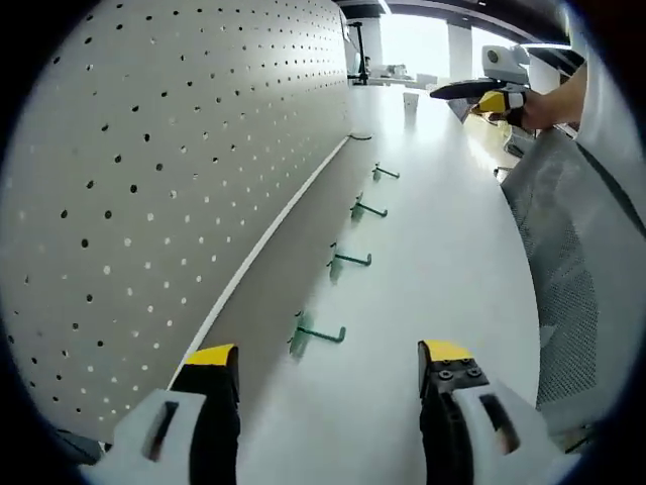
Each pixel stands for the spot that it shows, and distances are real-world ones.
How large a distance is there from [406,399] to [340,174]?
34.3 cm

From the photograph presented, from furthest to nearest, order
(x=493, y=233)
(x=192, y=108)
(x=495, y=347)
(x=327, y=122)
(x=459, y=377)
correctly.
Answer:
(x=327, y=122), (x=493, y=233), (x=495, y=347), (x=192, y=108), (x=459, y=377)

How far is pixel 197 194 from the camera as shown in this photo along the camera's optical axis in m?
0.153

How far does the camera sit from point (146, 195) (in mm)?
108

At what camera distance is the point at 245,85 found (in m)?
0.159

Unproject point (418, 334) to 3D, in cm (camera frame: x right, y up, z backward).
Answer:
(8.2, -7.9, -16.7)

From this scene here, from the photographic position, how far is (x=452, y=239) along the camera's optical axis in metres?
0.234

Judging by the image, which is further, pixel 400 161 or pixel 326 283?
pixel 400 161

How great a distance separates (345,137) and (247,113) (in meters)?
0.347

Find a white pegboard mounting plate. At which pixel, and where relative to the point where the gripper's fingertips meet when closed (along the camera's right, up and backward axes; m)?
[151,172], offset (-0.121, 0.103, 0.018)

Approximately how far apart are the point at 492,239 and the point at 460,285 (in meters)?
0.101

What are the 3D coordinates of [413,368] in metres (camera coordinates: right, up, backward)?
(0.073, -0.102, -0.148)

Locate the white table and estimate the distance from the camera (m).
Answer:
[443, 263], 0.213 m

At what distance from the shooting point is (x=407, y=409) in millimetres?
124

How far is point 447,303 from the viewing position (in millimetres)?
181

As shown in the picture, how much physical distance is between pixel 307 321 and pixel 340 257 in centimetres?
7.7

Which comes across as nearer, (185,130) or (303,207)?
(185,130)

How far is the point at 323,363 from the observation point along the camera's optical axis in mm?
162

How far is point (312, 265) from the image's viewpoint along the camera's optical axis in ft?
0.765
